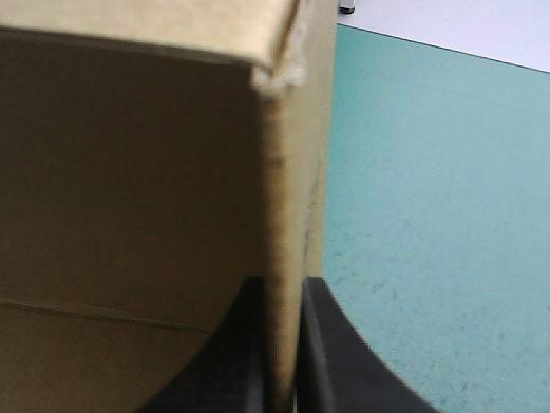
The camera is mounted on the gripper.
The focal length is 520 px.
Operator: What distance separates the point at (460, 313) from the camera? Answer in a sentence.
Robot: The point at (460, 313) is at a depth of 29.5cm.
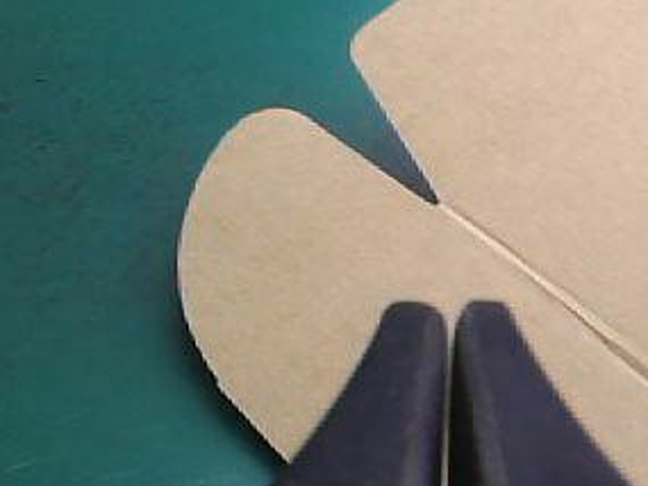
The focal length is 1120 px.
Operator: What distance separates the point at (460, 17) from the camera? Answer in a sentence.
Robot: The point at (460, 17) is at a depth of 46.9cm.
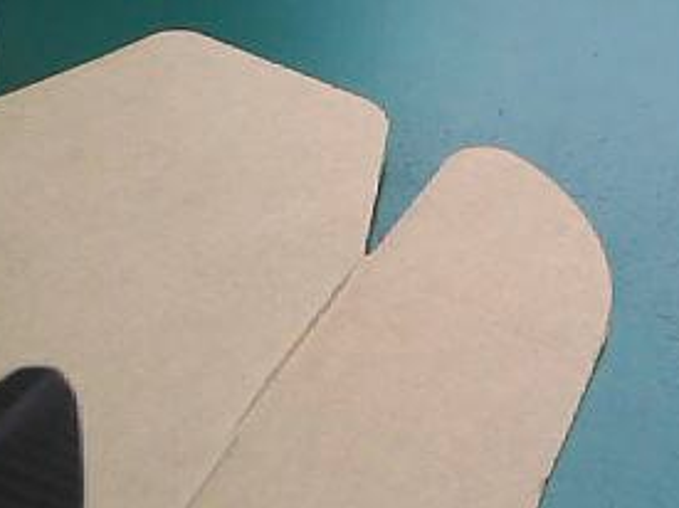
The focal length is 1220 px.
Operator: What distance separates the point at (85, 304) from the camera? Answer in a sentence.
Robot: The point at (85, 304) is at a depth of 45.9cm.
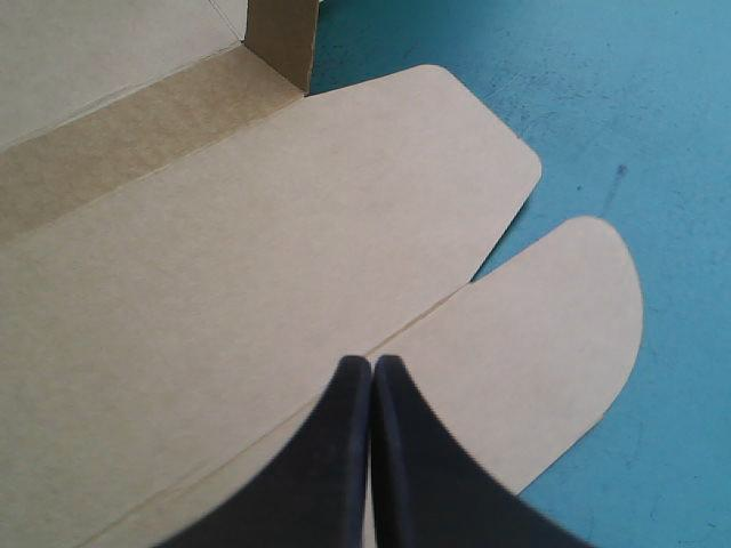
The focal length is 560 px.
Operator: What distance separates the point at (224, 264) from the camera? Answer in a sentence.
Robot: The point at (224, 264) is at a depth of 33.3cm.
